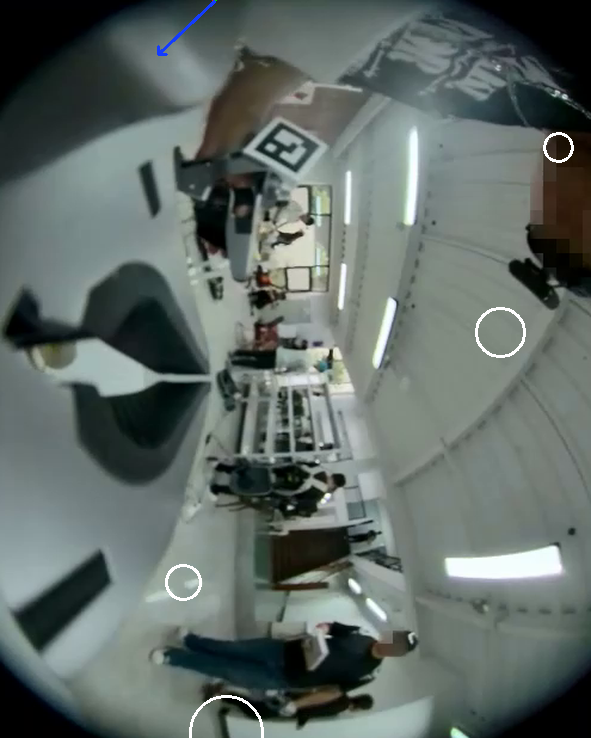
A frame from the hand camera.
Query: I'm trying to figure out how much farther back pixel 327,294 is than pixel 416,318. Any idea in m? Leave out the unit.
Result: 3.41
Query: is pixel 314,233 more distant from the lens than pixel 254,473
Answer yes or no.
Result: yes
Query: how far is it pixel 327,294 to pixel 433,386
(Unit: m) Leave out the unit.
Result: 4.65
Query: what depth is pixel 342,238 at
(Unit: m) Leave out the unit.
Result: 4.90
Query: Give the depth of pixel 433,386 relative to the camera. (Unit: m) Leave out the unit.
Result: 2.02
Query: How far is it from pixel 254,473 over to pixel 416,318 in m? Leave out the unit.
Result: 2.99
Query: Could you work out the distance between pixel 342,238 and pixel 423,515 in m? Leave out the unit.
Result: 7.05
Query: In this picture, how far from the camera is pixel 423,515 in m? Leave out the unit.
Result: 1.88
